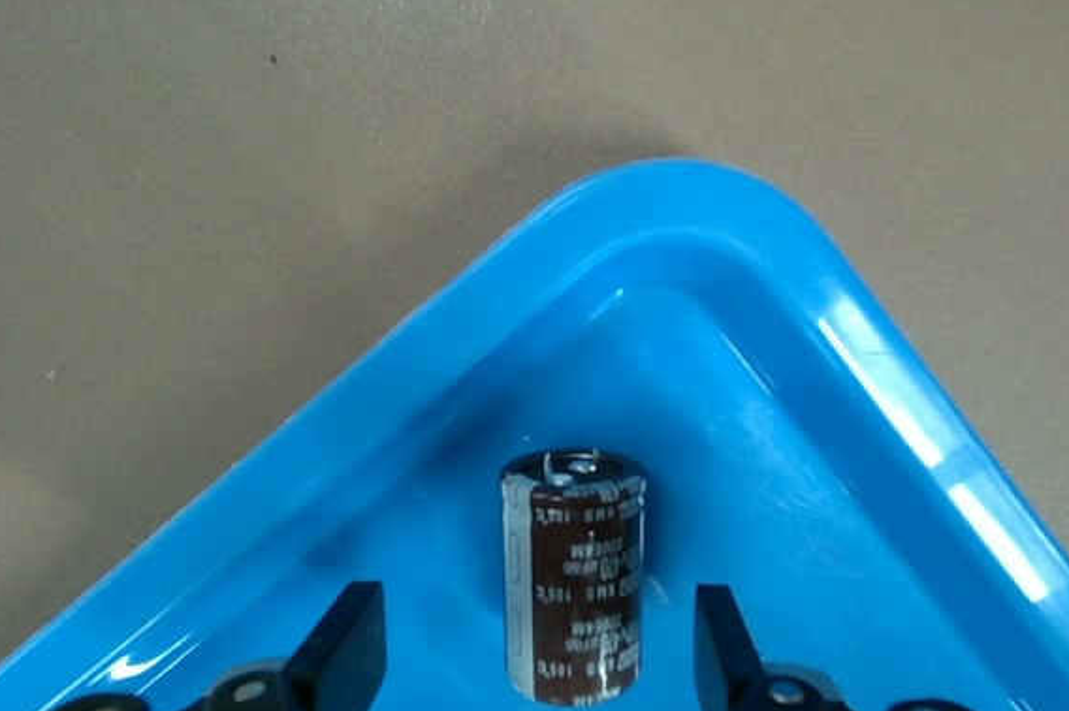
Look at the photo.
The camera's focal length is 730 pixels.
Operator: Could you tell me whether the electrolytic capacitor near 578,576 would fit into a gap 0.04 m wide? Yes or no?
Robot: Yes.
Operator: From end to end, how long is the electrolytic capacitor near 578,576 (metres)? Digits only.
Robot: 0.052
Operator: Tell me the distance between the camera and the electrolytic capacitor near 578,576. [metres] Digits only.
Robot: 0.141
